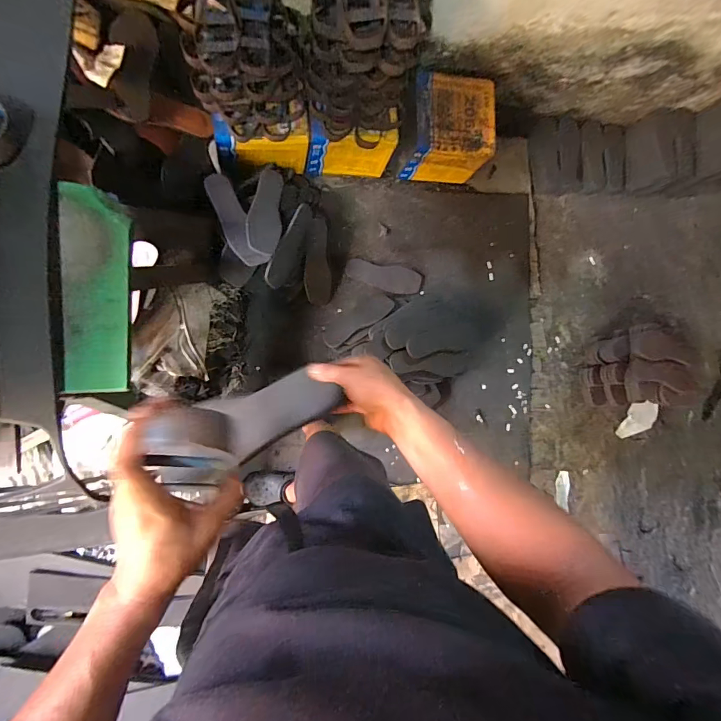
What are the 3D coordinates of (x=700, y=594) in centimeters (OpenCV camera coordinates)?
(125.8, 86.7, 145.7)

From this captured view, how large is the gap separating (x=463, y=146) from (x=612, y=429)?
117.0cm

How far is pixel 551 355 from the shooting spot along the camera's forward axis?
58.28 inches

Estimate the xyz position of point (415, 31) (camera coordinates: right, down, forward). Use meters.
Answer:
(0.113, -0.678, 0.811)

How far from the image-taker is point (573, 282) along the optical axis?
5.163 feet

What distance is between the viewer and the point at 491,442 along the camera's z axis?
4.524 feet

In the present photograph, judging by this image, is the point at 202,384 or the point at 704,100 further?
the point at 704,100

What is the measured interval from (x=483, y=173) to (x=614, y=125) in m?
0.586

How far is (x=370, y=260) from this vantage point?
1.354 metres

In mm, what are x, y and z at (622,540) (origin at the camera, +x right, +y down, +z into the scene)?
(978, 671, 1470)

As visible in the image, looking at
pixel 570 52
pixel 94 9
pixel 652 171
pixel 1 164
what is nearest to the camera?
pixel 1 164

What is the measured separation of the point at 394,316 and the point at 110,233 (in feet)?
3.323

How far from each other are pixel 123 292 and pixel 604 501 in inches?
66.32

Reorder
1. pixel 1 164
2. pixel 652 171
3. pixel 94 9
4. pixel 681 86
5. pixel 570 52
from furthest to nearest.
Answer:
pixel 652 171, pixel 681 86, pixel 570 52, pixel 94 9, pixel 1 164

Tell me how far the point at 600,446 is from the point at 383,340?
3.202 ft

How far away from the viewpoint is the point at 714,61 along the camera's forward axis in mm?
1177

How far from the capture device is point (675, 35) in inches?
42.68

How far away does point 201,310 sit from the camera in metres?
1.024

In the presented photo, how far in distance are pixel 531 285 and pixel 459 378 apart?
46.7 cm

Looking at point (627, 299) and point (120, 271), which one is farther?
point (627, 299)

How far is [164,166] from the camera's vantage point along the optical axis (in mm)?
1002

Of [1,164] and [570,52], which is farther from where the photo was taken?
[570,52]

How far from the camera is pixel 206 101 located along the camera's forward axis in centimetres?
95.0
